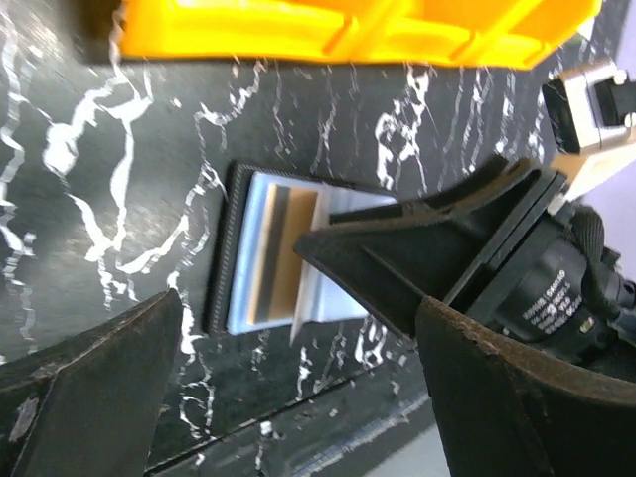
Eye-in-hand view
**Question:** teleop check: sideways distance from claw to the card holder seen at (272, 292)? Reply in plain English.
**Answer:** 0.016 meters left or so.

**Question:** Approach-axis distance from fingertips to the card holder seen at (272, 292), please. Reply in plain English.
**Answer:** 0.067 meters forward.

